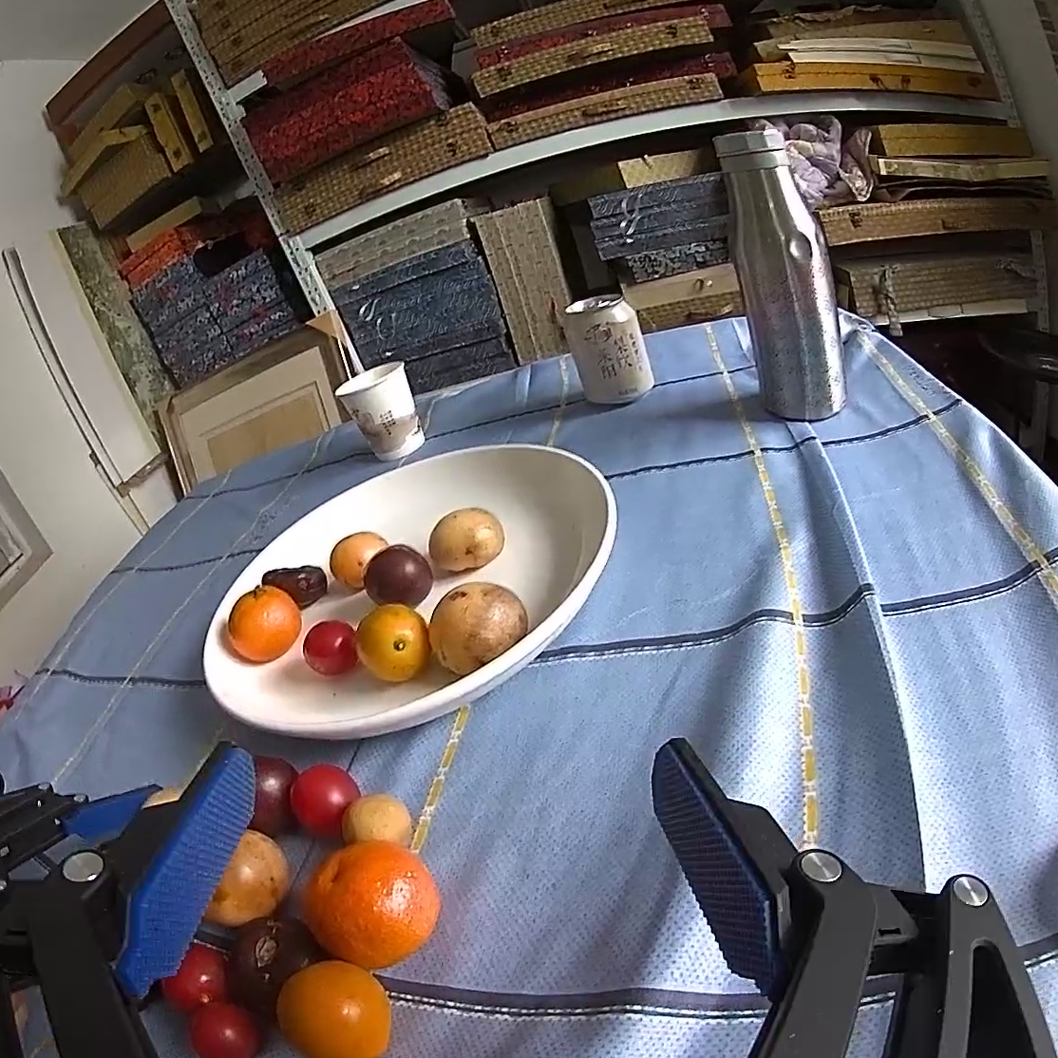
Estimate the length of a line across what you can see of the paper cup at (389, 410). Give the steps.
True span ≈ 6.1 cm
Edge pixels: (358, 426), (413, 399)
Span in pixels = √((413 − 358)² + (426 − 399)²) = 61 px
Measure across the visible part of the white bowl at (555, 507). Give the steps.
True span ≈ 24.3 cm
Edge pixels: (215, 698), (609, 489)
Span in pixels = √((609 − 215)² + (698 − 489)²) = 446 px
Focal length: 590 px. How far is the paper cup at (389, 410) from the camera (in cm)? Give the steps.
Depth = focal length × true span ÷ span in pixels = 590 × 6.1 ÷ 61 = 59.0 cm
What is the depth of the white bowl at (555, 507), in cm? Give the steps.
Depth = focal length × true span ÷ span in pixels = 590 × 24.3 ÷ 446 = 32.1 cm
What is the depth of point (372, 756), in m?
0.269
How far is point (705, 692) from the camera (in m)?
0.226
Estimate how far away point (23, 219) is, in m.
1.097
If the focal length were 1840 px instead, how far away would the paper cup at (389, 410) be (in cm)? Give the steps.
Depth = focal length × true span ÷ span in pixels = 1840 × 6.1 ÷ 61 = 184.0 cm
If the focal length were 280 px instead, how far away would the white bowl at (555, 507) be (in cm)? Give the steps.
Depth = focal length × true span ÷ span in pixels = 280 × 24.3 ÷ 446 = 15.3 cm
